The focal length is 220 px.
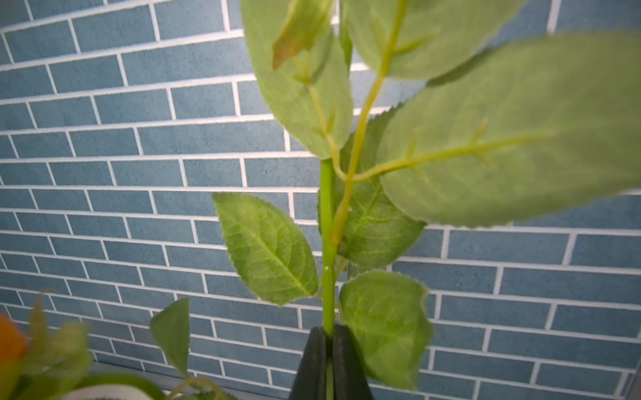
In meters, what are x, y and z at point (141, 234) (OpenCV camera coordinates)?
(-0.288, 0.039, 0.355)

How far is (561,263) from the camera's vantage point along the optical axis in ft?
0.839

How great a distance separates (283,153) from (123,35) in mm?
238

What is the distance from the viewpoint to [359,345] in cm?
8.2

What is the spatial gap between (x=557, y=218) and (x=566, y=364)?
191 millimetres

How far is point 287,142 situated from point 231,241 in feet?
0.669

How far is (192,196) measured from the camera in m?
0.319

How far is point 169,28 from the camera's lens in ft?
0.864

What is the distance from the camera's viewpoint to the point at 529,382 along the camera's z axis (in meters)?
0.302

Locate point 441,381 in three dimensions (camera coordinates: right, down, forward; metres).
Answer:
(0.171, 0.235, 0.326)

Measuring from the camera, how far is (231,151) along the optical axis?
29.0 centimetres

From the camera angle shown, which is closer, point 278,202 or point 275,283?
point 275,283

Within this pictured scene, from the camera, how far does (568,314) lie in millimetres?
270

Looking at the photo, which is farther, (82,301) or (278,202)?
(82,301)

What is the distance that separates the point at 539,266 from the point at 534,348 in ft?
0.364

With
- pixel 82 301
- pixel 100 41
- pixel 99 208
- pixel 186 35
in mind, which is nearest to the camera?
pixel 186 35

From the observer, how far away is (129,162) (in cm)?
32.4

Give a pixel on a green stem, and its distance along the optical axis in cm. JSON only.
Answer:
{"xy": [328, 242], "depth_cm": 8.8}
